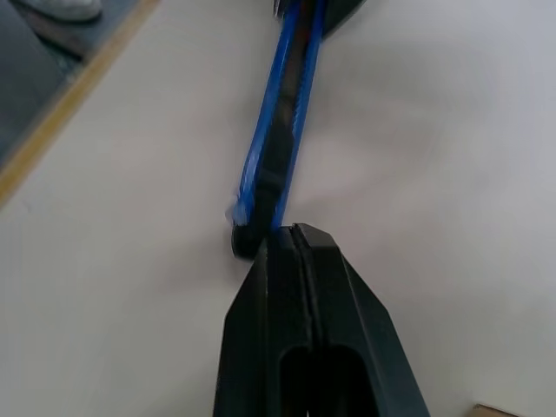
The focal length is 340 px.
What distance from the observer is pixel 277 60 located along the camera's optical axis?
0.371 feet

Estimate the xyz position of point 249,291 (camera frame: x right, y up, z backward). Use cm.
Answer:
(-0.5, -1.7, -6.9)

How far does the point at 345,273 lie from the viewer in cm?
6.9

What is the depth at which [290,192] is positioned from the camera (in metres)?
0.11

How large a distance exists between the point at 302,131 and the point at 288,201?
25 millimetres

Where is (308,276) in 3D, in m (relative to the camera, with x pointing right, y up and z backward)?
(0.007, -0.013, -0.066)

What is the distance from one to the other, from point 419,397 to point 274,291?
1.15 inches

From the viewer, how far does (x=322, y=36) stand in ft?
0.41

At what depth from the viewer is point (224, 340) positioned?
0.207 ft

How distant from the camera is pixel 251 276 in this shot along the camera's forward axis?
0.241 feet

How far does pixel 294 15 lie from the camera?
0.394 feet

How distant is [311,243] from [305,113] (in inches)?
2.24

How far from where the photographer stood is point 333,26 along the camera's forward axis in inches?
4.90

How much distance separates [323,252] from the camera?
0.07 metres

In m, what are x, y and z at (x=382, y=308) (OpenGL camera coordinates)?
(0.022, -0.020, -0.068)
